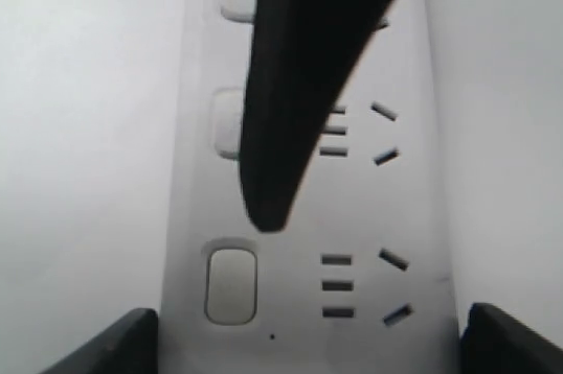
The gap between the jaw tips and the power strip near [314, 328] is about 9 millimeters.
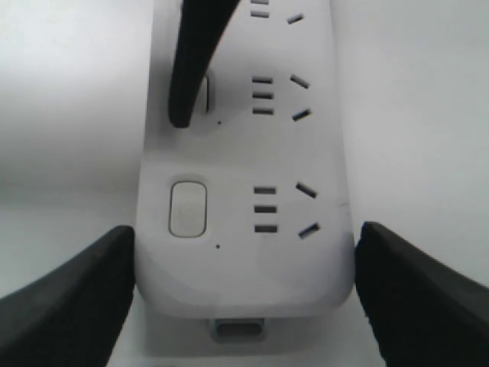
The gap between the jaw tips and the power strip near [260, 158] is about 36 millimeters.
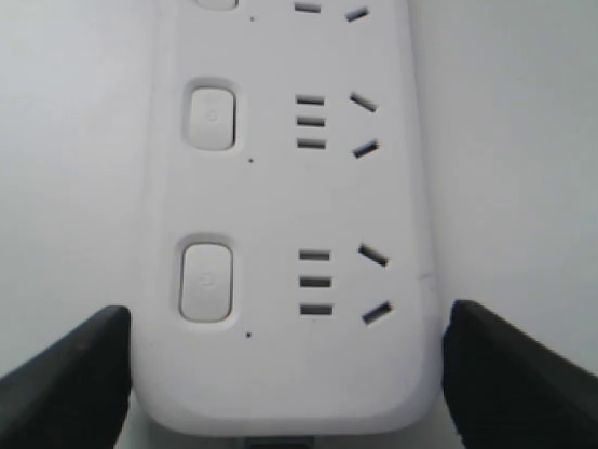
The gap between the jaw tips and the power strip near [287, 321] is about 10 millimeters.
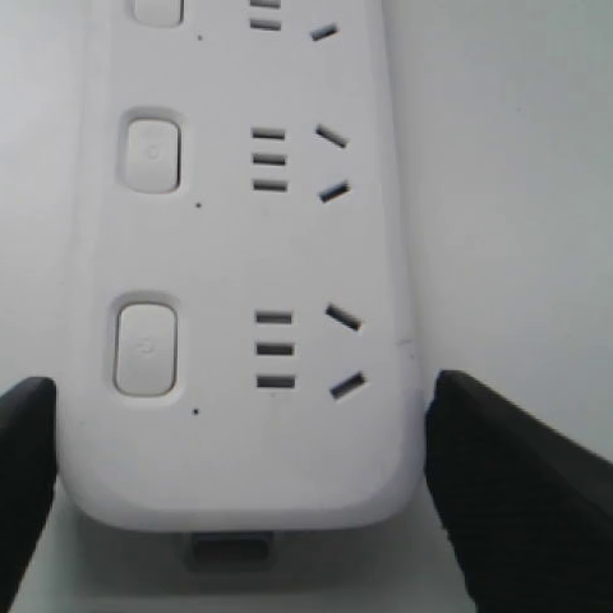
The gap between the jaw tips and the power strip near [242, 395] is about 10 millimeters.
